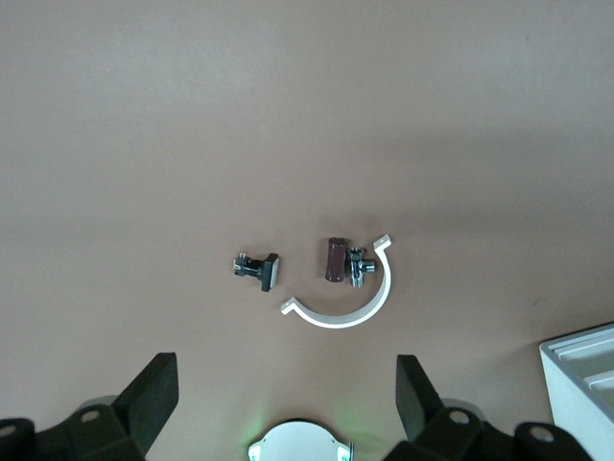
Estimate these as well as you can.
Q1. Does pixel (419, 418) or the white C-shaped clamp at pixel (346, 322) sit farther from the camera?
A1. the white C-shaped clamp at pixel (346, 322)

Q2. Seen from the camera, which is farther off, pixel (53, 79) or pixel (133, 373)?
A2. pixel (133, 373)

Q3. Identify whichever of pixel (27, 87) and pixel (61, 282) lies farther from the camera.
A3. pixel (61, 282)

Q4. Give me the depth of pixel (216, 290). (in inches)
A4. 23.1 in

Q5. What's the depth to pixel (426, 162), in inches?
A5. 20.2 in

